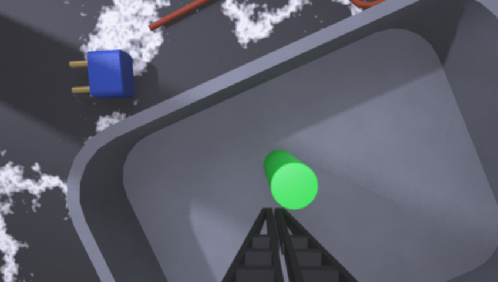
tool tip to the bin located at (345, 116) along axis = 9 cm
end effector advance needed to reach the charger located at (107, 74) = 7 cm
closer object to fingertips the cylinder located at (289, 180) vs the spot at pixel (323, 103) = the cylinder located at (289, 180)
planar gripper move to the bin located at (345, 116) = right 6 cm / up 4 cm
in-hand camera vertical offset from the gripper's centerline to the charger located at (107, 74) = up 7 cm
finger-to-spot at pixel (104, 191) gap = 13 cm
